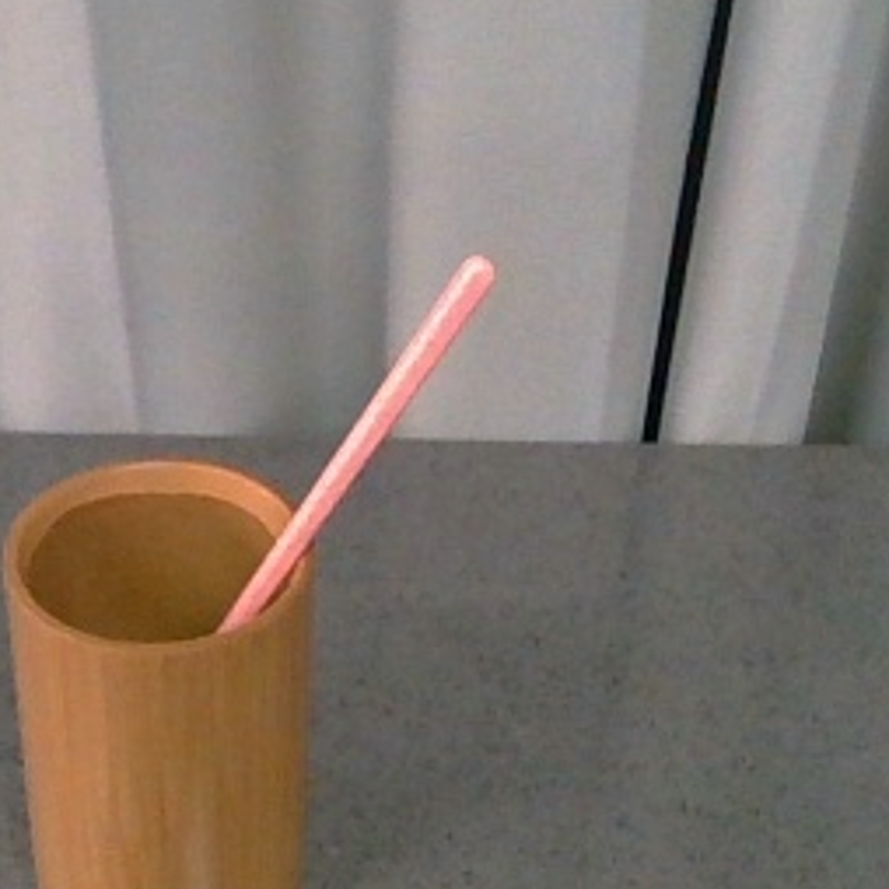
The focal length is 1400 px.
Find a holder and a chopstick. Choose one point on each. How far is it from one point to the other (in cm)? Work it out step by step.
Holder: pixel (159, 729), depth ~ 33.6 cm
Chopstick: pixel (362, 439), depth ~ 33.5 cm
Gap across the image ~ 8.5 cm
Depth gap = 33.6 - 33.5 = 0.1 cm
Straight-line distance = sqrt(gap across the image**2 + depth gap**2) = sqrt(8.5**2 + 0.1**2) = 8.5 cm
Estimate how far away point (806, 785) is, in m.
0.46
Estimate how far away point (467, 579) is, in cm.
55.8
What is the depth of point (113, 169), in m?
0.58
